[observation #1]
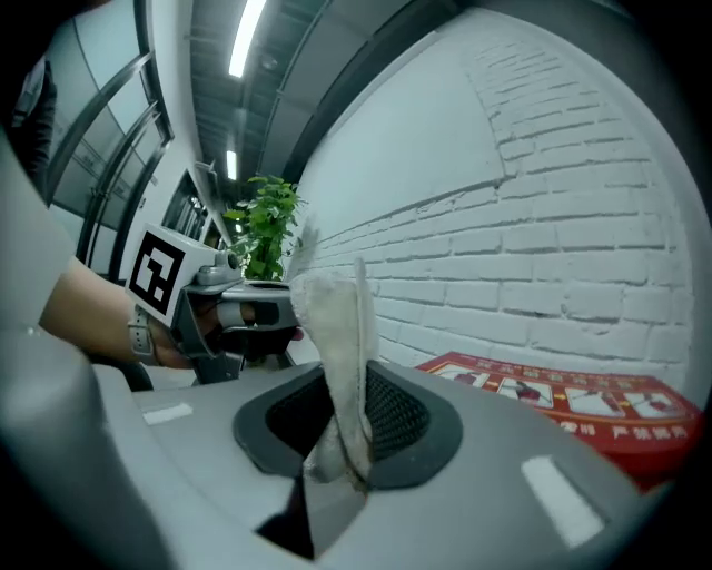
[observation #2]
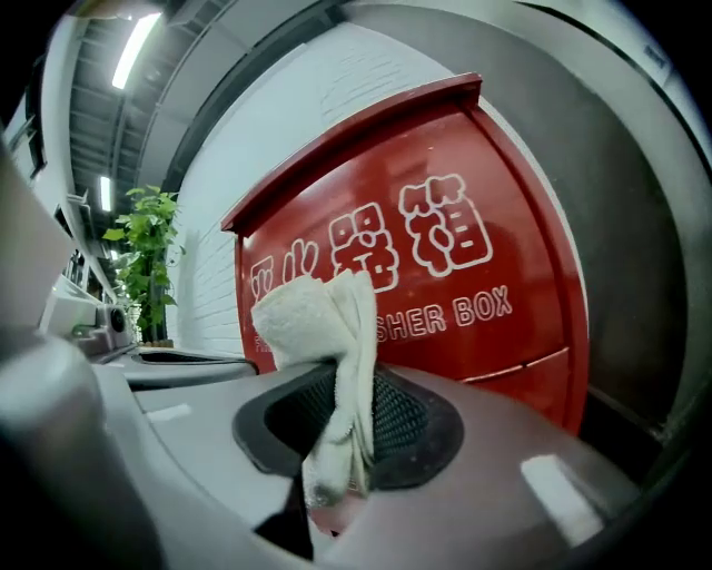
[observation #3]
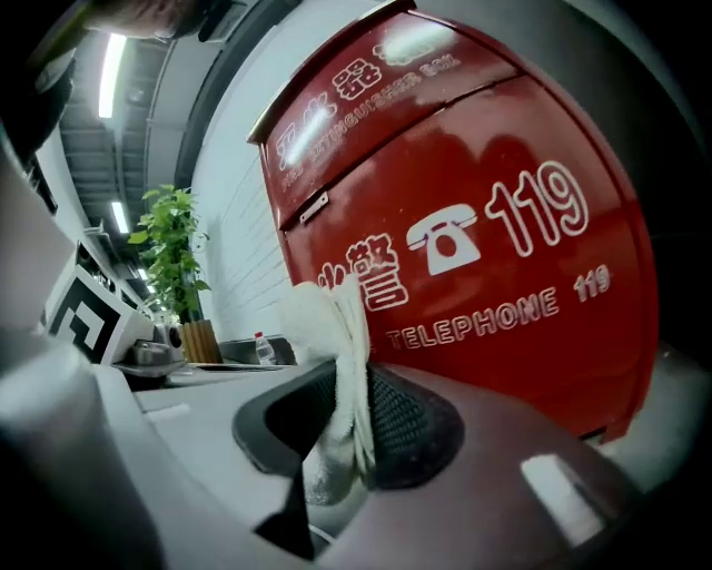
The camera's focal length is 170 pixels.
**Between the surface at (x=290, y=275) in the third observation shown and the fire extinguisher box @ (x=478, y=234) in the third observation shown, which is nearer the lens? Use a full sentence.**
Comparing the fire extinguisher box @ (x=478, y=234) in the third observation shown with the surface at (x=290, y=275) in the third observation shown, the nearer to the camera is the fire extinguisher box @ (x=478, y=234) in the third observation shown.

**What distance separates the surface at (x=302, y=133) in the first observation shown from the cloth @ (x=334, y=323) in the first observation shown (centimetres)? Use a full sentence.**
A straight line from the surface at (x=302, y=133) in the first observation shown to the cloth @ (x=334, y=323) in the first observation shown would be 318.3 cm long.

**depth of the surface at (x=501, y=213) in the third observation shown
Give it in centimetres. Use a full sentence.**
From the lens, the surface at (x=501, y=213) in the third observation shown is about 8.1 cm away.

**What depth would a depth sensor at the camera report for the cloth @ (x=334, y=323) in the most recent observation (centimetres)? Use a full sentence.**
Relative to the camera, the cloth @ (x=334, y=323) in the most recent observation sits at a depth of 10.1 cm.

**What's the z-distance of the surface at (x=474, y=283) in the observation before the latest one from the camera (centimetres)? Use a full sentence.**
From the look of it, the surface at (x=474, y=283) in the observation before the latest one is 9.0 cm from the camera.

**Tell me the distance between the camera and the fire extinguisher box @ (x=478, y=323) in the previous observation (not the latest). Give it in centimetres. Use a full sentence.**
The fire extinguisher box @ (x=478, y=323) in the previous observation (not the latest) sits 8.7 cm from the camera.

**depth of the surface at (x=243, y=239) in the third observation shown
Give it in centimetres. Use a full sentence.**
Looking through the camera, the surface at (x=243, y=239) in the third observation shown is about 79.3 cm away.

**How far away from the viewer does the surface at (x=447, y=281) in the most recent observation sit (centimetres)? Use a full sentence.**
The distance between the lens and the surface at (x=447, y=281) in the most recent observation is 10.5 cm.

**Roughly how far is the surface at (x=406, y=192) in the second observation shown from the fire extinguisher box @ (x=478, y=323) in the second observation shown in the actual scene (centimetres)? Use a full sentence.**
distance from the surface at (x=406, y=192) in the second observation shown to the fire extinguisher box @ (x=478, y=323) in the second observation shown is roughly 10.1 cm

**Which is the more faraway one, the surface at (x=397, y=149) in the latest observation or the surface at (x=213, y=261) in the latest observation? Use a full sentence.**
In terms of distance to the camera, between the surface at (x=397, y=149) in the latest observation and the surface at (x=213, y=261) in the latest observation the larger belongs to the surface at (x=213, y=261) in the latest observation.

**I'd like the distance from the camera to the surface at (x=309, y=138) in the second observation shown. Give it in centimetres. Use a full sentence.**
From the lens, the surface at (x=309, y=138) in the second observation shown is about 50.3 cm away.

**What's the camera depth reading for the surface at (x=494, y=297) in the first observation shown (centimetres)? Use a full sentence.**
From where the picture was taken, the surface at (x=494, y=297) in the first observation shown is about 28.8 cm away.

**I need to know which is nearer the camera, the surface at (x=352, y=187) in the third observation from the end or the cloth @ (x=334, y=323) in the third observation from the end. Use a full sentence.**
In the depth comparison of the surface at (x=352, y=187) in the third observation from the end and the cloth @ (x=334, y=323) in the third observation from the end, the closer one is the cloth @ (x=334, y=323) in the third observation from the end.

